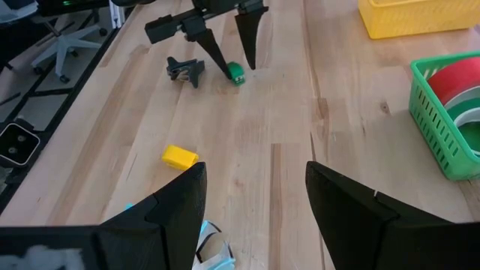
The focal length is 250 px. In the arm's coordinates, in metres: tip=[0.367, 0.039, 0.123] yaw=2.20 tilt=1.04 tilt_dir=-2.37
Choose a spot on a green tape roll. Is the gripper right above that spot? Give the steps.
Green tape roll: pixel (463, 113)
Spot straight below the gripper: (286, 247)
Offset right in the picture ≈ 0.166 m
Offset up in the picture ≈ 0.092 m
Picture right, in the arm's axes = (cos(yaw), sin(yaw)) = (cos(2.20), sin(2.20)) = (-0.589, 0.808)
Picture up, in the arm's axes = (-sin(yaw), cos(yaw)) = (-0.808, -0.589)
Move = offset right * picture right + offset up * picture up = 0.166 * (-0.589, 0.808) + 0.092 * (-0.808, -0.589) = (-0.172, 0.080) m
Goal = tip + move = (0.367, 0.039) + (-0.172, 0.080) = (0.195, 0.119) m
Distance to move = sqrt((-0.172)^2 + 0.080^2) = 0.190 m
Lined up (within 0.02 m)? 0.190 >= 0.02, so no
